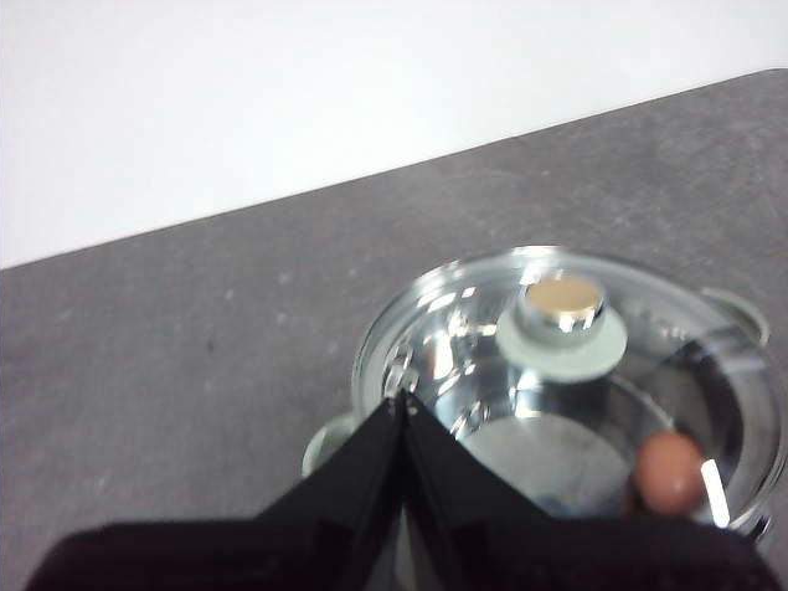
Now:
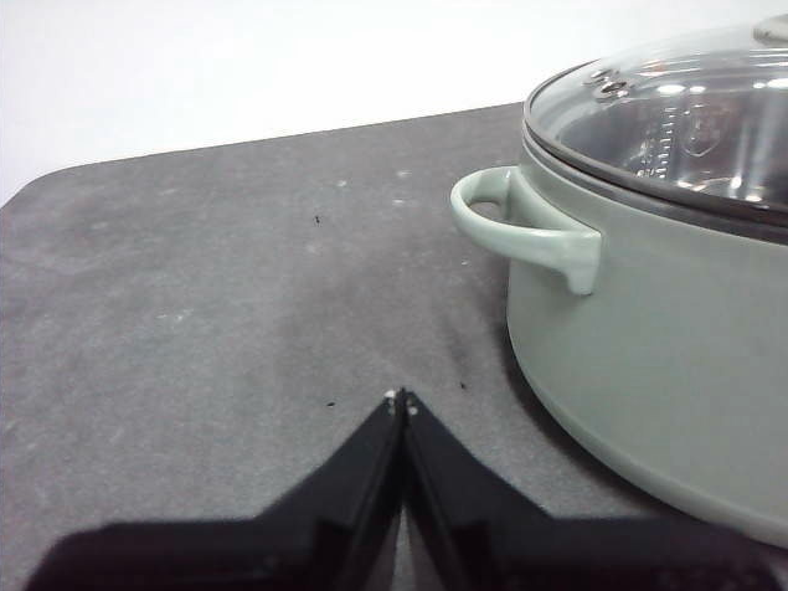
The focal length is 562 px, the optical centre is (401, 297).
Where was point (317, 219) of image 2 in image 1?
[209, 345]
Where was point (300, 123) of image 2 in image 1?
[183, 211]
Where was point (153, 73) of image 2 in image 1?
[27, 189]
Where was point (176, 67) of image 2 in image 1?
[50, 181]
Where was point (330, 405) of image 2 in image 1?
hidden
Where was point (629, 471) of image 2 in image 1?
out of view
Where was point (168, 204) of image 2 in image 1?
[66, 333]
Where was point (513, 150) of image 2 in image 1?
[378, 243]
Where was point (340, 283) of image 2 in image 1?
[236, 427]
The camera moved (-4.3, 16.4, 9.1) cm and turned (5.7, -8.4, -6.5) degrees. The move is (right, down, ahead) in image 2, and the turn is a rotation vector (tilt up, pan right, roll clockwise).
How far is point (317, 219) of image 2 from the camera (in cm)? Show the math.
Match in image 1: (209, 345)
Lens distortion: small
Without the rotation = (209, 345) rotated by (-5.7, 8.4, 6.5) degrees = (288, 382)
Disparity in y = 382 - 219 = 163 px
Pixels from centre = 382 - 297 = 85 px
Depth = (focal length * move down - pixels from centre * move ahead) / disparity = (562 * 16.4 - 85 * 9.1) / 163 = (9216.8 - 773.5) / 163 = 8443.3 / 163 = 51.8 cm
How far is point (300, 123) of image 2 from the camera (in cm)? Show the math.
Match in image 1: (183, 211)
Lens distortion: small
Without the rotation = (183, 211) rotated by (-5.7, 8.4, 6.5) degrees = (282, 252)
Disparity in y = 252 - 123 = 129 px
Pixels from centre = 252 - 297 = -45 px
Depth = (focal length * move down - pixels from centre * move ahead) / disparity = (562 * 16.4 - (-45) * 9.1) / 129 = (9216.8 - (-409.5)) / 129 = 9626.3 / 129 = 74.6 cm
